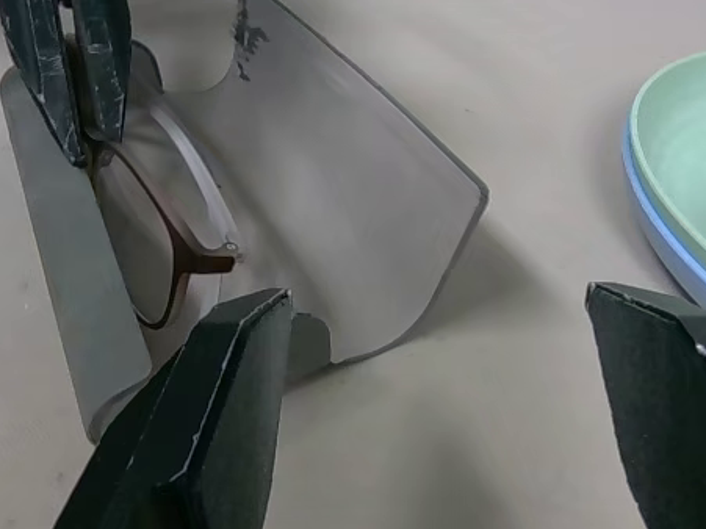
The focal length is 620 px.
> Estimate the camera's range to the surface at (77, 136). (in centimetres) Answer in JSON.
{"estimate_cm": 17}
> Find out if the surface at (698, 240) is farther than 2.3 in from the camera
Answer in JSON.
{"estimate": true}
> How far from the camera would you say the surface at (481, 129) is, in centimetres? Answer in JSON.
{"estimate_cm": 21}
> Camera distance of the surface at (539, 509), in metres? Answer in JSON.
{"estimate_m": 0.12}
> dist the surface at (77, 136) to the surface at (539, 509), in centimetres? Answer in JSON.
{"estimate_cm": 15}
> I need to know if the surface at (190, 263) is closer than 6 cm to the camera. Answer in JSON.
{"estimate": false}
